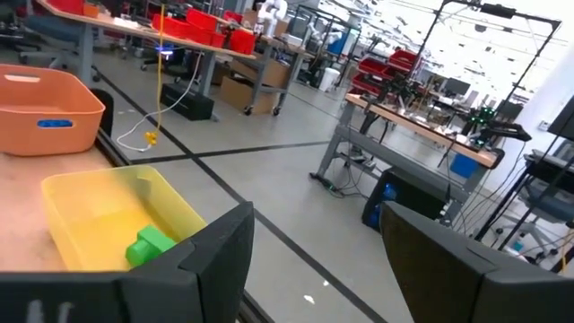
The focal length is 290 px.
Measure how far the green block @ <151, 247> is from the gripper's fingertips. A rough figure will do.
Distance from the fingertips to the green block @ <151, 247>: 286 mm.
